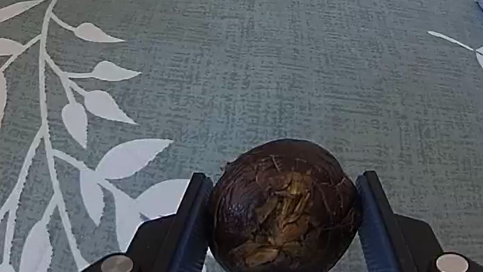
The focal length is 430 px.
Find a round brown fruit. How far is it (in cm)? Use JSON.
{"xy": [284, 212], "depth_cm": 9.8}
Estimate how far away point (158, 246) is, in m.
0.081
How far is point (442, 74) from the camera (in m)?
0.264
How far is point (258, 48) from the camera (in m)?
0.254
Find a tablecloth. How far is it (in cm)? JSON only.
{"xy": [289, 5], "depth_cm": 29.0}
